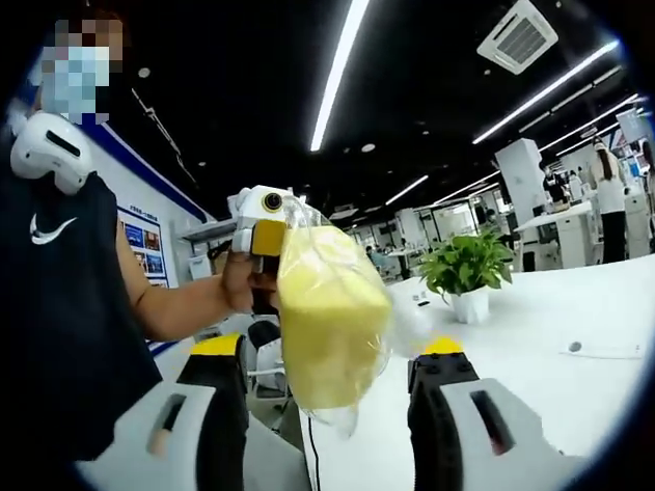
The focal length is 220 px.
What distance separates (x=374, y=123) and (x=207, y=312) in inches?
120.42

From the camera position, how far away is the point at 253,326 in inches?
58.18

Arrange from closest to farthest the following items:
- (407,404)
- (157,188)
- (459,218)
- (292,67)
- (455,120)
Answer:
(407,404)
(292,67)
(157,188)
(455,120)
(459,218)

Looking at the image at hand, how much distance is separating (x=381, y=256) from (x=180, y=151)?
16.584 feet

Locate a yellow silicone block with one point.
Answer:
[331,318]

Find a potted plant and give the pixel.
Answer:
[461, 273]

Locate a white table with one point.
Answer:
(534, 337)

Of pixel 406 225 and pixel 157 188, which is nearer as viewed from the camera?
pixel 157 188

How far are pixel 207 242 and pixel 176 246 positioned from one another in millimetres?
799

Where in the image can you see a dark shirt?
(57, 308)

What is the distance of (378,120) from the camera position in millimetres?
2592

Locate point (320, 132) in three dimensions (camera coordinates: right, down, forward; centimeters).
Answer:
(-9.2, -143.6, 251.5)

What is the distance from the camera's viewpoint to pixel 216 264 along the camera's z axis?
2.120 m

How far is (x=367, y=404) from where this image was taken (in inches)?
16.55

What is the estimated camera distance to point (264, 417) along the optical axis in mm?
1118

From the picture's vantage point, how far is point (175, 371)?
131.2cm

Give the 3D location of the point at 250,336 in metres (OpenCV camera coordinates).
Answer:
(-0.553, 0.662, 1.413)

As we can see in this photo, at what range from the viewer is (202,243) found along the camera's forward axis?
2.848 m

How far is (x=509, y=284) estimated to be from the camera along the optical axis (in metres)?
0.761

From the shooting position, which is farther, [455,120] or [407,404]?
[455,120]

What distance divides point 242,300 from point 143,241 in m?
1.915
